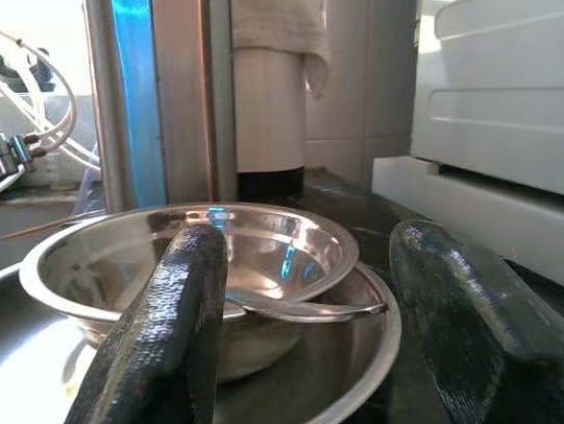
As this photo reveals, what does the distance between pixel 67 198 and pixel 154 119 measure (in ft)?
0.94

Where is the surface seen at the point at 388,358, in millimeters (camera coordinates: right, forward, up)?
(39, 152, -53)

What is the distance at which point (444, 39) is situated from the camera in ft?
1.48

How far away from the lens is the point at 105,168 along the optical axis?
0.32m

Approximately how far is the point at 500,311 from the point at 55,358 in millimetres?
190

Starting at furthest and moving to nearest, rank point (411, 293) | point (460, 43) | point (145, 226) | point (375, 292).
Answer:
1. point (460, 43)
2. point (145, 226)
3. point (375, 292)
4. point (411, 293)

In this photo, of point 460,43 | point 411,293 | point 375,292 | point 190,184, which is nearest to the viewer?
point 411,293

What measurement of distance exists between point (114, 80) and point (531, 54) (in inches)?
13.10

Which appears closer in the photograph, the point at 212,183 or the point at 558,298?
the point at 558,298

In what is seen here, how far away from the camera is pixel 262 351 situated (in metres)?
0.17

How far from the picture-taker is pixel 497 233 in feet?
1.25

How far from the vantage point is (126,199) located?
0.33 metres

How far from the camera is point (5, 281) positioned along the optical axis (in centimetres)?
20.7

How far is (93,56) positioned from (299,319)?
0.27 meters

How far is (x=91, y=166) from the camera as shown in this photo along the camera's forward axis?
1.653 ft

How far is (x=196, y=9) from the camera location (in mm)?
299

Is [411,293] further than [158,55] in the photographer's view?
No

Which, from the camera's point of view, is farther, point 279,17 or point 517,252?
point 279,17

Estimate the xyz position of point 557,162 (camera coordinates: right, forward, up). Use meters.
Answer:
(0.212, 0.325, 0.038)

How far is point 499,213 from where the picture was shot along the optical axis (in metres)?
0.38

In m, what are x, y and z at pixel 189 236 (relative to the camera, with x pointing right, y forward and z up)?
(-0.020, 0.088, -0.005)

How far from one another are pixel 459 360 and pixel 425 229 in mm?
29

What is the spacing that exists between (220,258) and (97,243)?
143 mm
